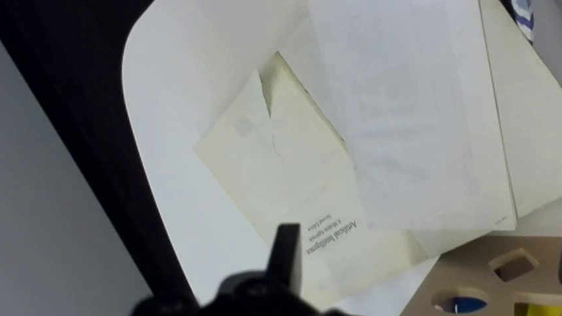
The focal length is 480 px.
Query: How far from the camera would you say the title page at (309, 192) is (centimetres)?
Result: Close to 49.5 cm.
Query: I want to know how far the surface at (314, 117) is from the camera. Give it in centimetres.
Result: I'd estimate 45.4 cm.
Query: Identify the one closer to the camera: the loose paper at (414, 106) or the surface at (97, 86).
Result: The loose paper at (414, 106), by the look of it.
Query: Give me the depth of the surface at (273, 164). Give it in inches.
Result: 20.1 in, roughly.
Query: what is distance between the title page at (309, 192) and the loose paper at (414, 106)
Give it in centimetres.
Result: They're about 15.7 cm apart.
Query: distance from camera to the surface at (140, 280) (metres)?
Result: About 2.222 m.
